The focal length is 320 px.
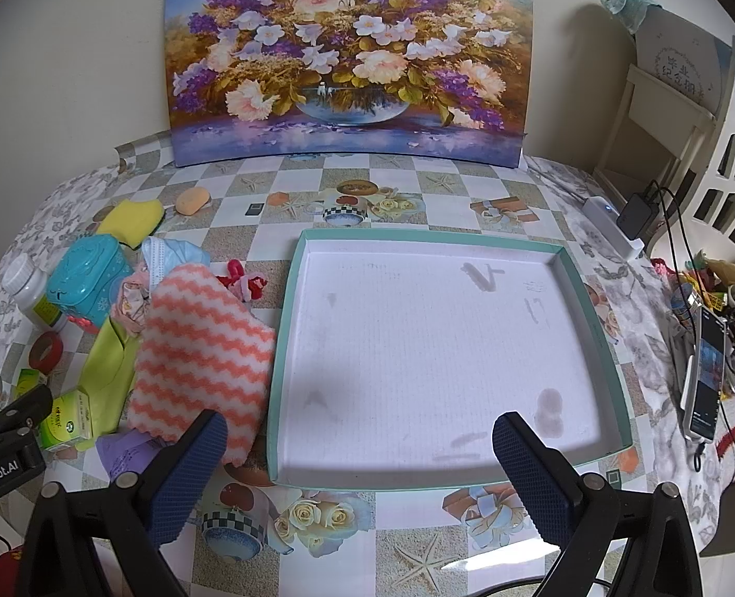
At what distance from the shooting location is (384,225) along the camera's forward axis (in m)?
0.359

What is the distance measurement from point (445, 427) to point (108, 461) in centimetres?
26.5

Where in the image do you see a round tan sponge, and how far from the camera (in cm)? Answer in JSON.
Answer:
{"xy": [192, 200], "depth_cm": 36.8}

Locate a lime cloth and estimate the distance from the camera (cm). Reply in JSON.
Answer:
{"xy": [109, 368], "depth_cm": 22.8}

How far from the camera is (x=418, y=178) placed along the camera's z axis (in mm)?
422

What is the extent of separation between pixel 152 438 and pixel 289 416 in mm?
107

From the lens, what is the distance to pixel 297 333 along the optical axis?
26.6cm

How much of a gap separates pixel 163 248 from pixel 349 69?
359 millimetres

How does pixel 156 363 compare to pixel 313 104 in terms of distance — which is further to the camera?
pixel 313 104

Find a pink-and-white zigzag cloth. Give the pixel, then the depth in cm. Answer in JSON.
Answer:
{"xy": [200, 352], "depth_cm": 20.3}

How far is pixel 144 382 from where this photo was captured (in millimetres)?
190

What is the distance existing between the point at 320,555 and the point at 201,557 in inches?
3.56

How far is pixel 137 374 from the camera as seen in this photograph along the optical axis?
0.191m

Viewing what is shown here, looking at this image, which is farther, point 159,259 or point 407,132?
point 407,132

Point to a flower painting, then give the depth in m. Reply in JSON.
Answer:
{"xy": [346, 56], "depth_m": 0.372}

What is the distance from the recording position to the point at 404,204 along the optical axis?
1.261 feet

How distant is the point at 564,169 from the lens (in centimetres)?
50.6

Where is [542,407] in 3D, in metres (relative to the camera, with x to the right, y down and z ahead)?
(0.150, 0.090, 0.231)

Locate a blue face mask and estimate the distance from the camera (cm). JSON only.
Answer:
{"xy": [169, 256], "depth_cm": 26.4}

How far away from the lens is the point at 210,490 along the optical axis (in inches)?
7.22

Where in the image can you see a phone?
(708, 373)

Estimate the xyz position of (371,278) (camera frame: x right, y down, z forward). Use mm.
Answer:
(4, -19, 306)

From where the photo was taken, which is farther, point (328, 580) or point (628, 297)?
point (628, 297)
